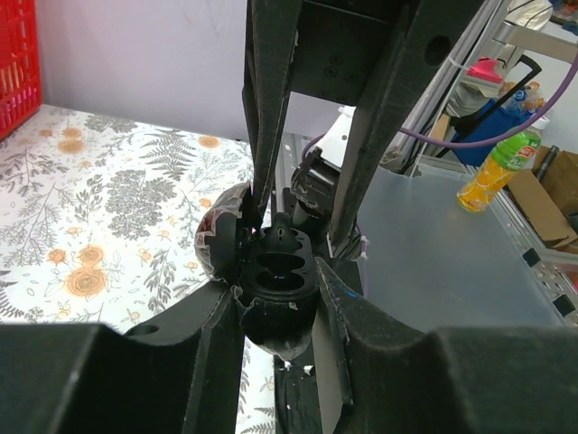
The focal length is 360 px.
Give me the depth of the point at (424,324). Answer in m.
Roughly 0.519 meters.

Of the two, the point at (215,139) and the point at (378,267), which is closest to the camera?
The point at (378,267).

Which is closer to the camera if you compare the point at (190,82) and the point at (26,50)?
The point at (26,50).

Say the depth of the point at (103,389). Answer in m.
Roughly 0.031 meters.

